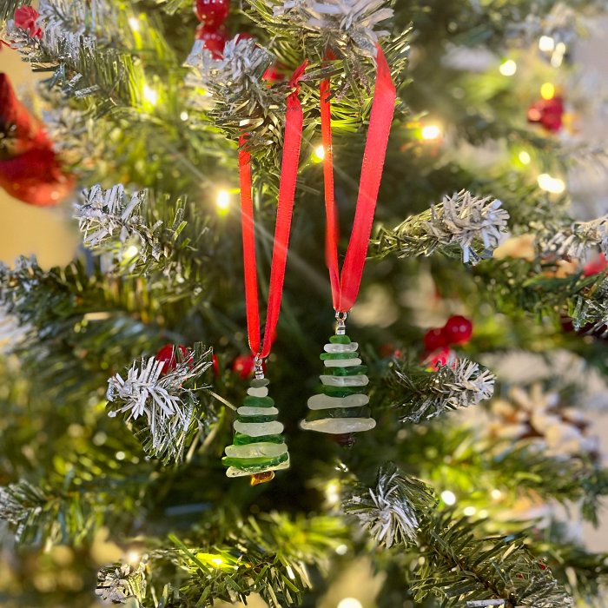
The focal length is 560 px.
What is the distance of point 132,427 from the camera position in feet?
1.00

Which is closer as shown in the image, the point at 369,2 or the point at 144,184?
the point at 369,2

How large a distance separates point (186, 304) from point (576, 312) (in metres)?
0.27

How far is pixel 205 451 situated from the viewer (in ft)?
1.40

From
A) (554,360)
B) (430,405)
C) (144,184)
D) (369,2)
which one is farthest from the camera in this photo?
(554,360)

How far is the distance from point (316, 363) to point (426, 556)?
0.18 m

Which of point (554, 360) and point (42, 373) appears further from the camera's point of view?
point (554, 360)

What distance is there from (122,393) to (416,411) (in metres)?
0.16

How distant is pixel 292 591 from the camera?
333 millimetres

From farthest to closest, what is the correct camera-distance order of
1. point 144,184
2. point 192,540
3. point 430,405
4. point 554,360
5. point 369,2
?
1. point 554,360
2. point 144,184
3. point 192,540
4. point 430,405
5. point 369,2

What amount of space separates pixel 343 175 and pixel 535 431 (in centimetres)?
32

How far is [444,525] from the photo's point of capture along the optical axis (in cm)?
35

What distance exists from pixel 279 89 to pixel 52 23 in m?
0.14

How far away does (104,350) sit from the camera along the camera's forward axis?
0.43m

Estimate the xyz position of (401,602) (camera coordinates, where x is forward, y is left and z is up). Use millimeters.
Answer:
(469, -81, -249)

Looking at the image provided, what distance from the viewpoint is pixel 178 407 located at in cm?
29

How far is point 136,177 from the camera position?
47 centimetres

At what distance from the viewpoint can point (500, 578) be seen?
0.99 feet

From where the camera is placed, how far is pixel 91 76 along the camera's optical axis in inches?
13.3

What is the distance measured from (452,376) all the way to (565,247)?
12 centimetres

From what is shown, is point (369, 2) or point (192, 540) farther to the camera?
point (192, 540)

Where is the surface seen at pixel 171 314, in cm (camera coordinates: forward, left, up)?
(44, 10, -1)

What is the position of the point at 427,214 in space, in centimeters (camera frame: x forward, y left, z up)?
(30, -7, 5)
